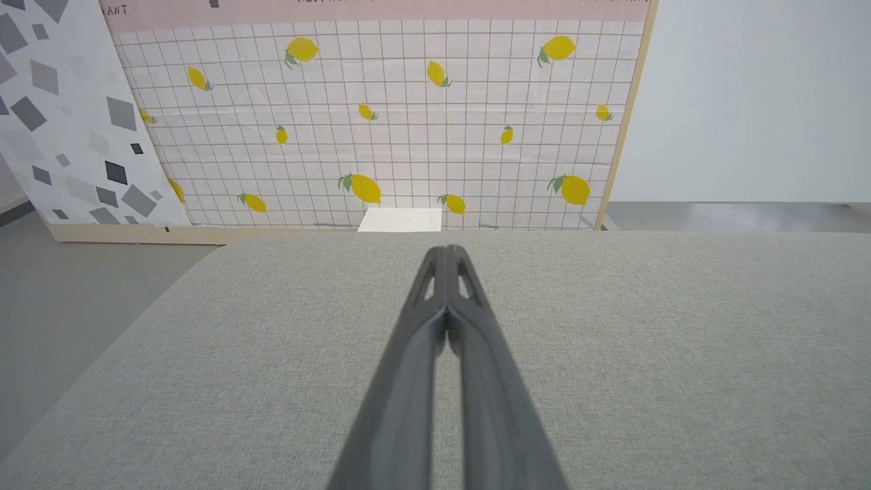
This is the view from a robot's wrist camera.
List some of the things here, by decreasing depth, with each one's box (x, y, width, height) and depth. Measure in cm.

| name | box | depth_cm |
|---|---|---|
| white panel | [610, 0, 261, 202] | 94.8 |
| white paper sheet | [357, 207, 85, 25] | 93.2 |
| lemon print backdrop | [106, 0, 544, 229] | 82.9 |

